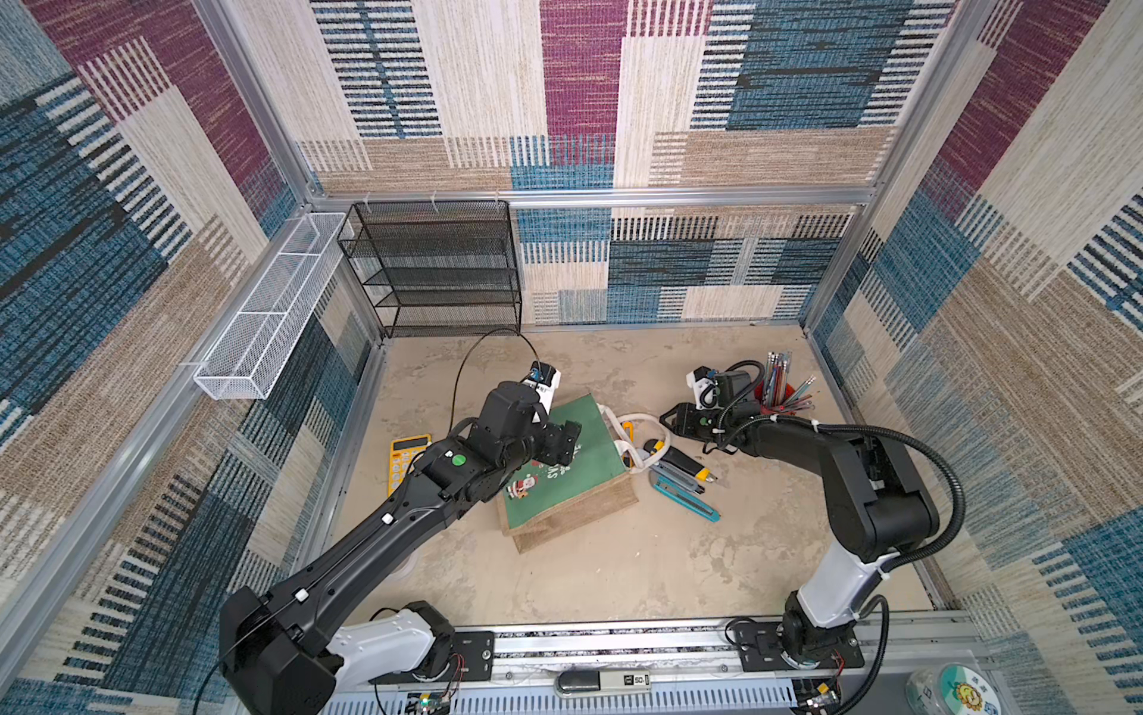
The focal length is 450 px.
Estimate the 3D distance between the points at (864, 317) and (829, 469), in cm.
68.3
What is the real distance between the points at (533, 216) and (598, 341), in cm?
36.2
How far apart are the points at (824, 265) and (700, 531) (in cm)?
73.5
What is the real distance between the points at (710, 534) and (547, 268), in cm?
71.1
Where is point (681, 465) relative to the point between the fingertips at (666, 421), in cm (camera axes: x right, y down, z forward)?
2.8, 9.1, -2.3
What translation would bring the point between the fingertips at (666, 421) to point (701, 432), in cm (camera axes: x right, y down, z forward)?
4.6, 1.0, -10.9
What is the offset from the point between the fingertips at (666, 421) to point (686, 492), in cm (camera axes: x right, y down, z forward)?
3.0, 13.9, -5.7
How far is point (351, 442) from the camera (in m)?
1.053
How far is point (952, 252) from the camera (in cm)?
78.8
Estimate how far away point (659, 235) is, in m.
1.066
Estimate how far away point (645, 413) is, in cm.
105.1
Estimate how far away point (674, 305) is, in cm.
123.0
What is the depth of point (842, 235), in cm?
106.6
